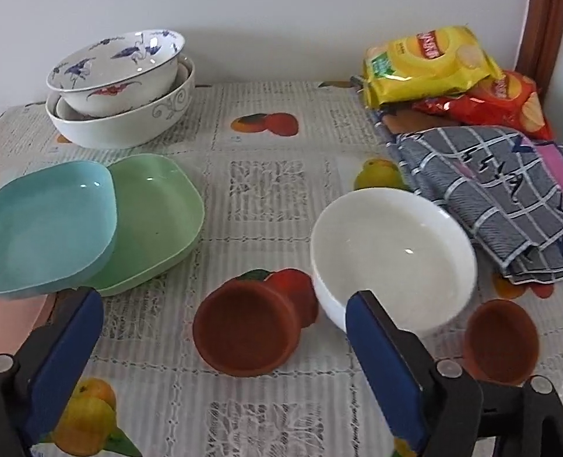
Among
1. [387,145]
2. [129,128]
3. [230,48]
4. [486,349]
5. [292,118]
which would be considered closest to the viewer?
[486,349]

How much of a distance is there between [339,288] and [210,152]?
216mm

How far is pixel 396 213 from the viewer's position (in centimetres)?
28.1

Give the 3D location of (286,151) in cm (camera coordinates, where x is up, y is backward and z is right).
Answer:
(8.5, -39.2, 0.6)

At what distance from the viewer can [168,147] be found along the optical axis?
39.5 cm

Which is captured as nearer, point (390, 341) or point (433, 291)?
point (390, 341)

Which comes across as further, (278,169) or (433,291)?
(278,169)

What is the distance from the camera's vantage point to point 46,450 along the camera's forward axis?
18.1 cm

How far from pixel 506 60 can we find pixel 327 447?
668 mm

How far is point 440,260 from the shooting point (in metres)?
0.258

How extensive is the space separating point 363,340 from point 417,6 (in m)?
0.539

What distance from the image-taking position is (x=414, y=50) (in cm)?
40.4

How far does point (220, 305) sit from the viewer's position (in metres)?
0.247

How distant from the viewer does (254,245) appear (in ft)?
1.027

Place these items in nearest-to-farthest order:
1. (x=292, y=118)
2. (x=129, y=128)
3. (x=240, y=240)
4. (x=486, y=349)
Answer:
(x=486, y=349) < (x=240, y=240) < (x=129, y=128) < (x=292, y=118)

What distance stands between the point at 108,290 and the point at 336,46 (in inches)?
18.07

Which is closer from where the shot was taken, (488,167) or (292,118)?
(488,167)

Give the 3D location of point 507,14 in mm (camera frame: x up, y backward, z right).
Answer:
(350, -452, 415)

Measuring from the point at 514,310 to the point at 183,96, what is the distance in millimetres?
390

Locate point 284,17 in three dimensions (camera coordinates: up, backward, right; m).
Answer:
(0.302, -0.453, 0.013)

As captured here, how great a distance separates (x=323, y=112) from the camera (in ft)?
1.496

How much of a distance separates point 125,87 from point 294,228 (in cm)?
22.5

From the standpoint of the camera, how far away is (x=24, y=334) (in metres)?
0.231
